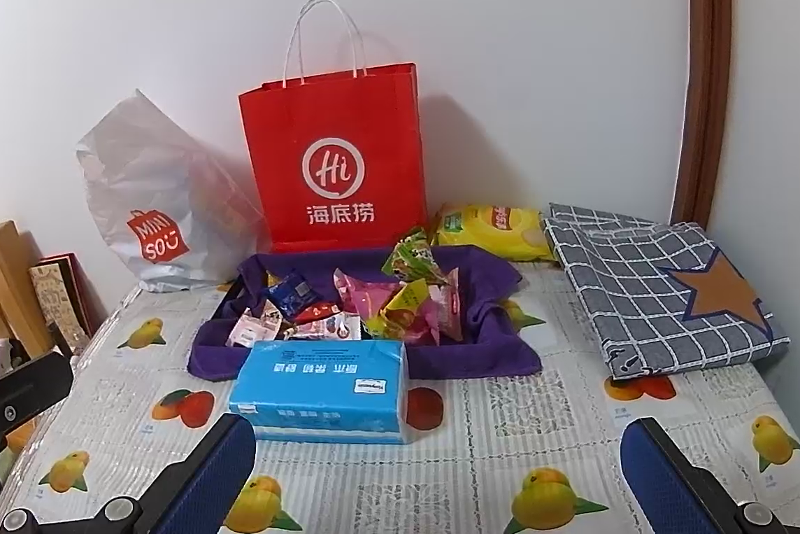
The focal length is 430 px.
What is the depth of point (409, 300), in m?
0.403
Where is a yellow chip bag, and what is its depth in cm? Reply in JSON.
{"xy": [509, 234], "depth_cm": 60.8}
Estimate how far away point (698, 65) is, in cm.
52.4
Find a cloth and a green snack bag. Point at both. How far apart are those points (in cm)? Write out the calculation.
Cloth: at (490, 350), depth ≈ 42.5 cm
Green snack bag: at (408, 262), depth ≈ 45.6 cm
Offset across the image ≈ 12.2 cm
Depth offset = 45.6 - 42.5 = 3.1 cm
Distance = √(offset across the image² + depth offset²) = √(12.2² + 3.1²) = 12.6 cm
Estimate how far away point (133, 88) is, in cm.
54.2
